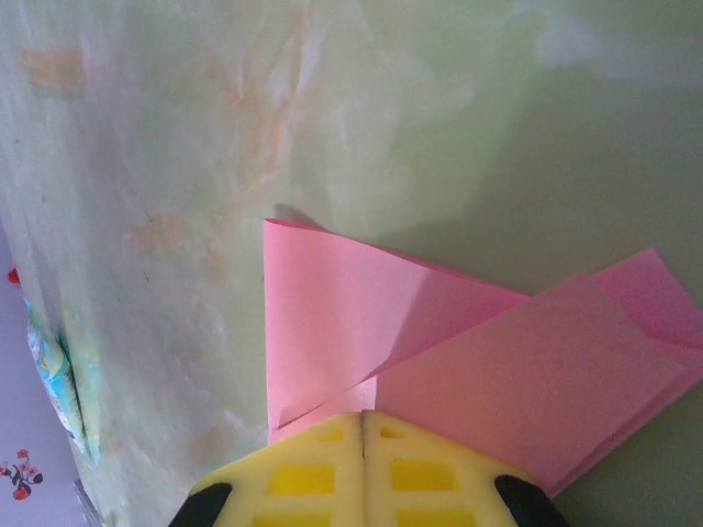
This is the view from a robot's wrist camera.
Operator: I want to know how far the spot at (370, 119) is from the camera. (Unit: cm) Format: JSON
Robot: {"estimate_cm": 7.5}
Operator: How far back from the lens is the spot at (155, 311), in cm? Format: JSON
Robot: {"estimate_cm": 18.1}
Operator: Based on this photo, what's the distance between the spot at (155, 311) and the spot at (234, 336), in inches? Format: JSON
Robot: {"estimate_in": 2.7}
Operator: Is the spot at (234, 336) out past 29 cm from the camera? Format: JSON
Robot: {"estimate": false}
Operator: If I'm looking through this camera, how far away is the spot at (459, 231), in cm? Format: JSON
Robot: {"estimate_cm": 6.7}
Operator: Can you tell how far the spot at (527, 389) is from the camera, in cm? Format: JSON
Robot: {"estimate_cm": 6.4}
